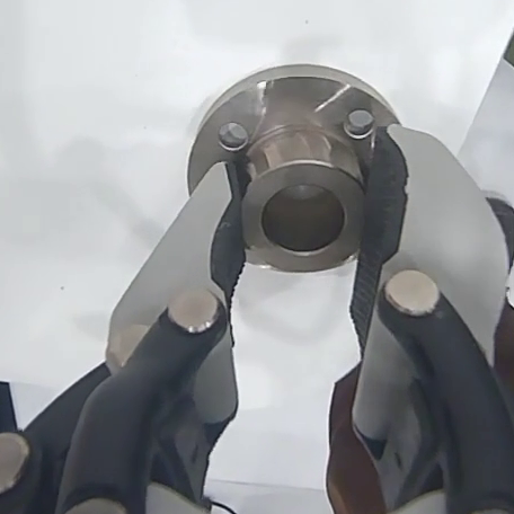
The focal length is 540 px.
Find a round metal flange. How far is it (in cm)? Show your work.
Pixel: (311, 121)
Edge pixels: (255, 262), (315, 66)
Size in pixels = √((315 − 255)² + (262 − 66)²) = 205 px
Actual size ≈ 4.8 cm
Distance from the camera = focal length × actual size / size in pixels = 540 × 4.8 / 205 = 12.6 cm
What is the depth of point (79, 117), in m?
0.133
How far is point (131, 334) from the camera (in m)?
0.085
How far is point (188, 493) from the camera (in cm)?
7.6
